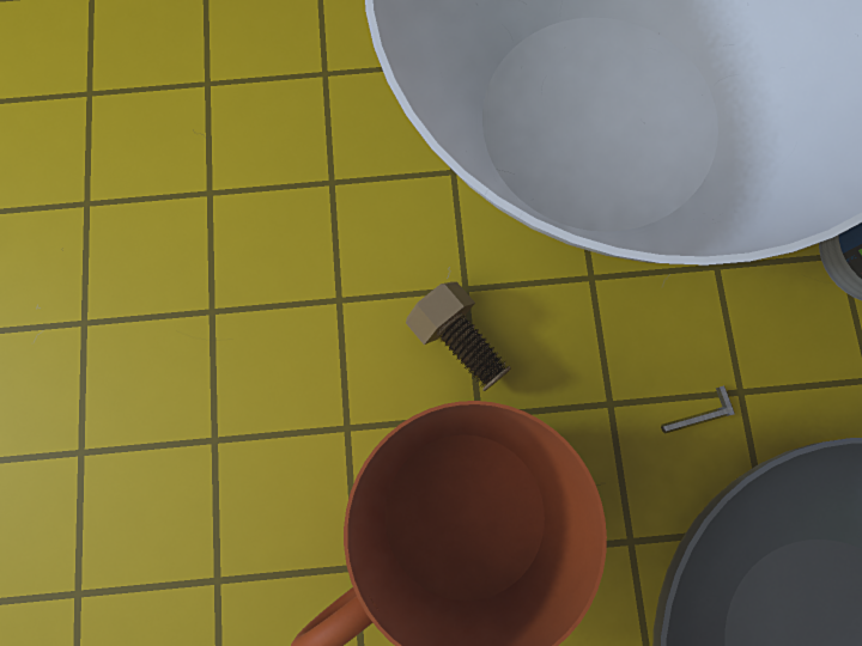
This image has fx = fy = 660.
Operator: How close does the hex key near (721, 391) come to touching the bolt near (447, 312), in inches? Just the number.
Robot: 2.8
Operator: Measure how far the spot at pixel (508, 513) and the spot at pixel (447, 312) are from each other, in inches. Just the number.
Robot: 3.5
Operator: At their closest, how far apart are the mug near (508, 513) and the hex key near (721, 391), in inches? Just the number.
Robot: 2.3
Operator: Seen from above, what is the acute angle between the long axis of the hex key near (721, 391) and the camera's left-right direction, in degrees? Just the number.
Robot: 15
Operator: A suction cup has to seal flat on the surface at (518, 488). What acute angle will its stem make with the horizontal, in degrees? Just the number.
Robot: 90
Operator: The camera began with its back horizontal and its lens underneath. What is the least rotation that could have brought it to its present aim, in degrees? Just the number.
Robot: 12
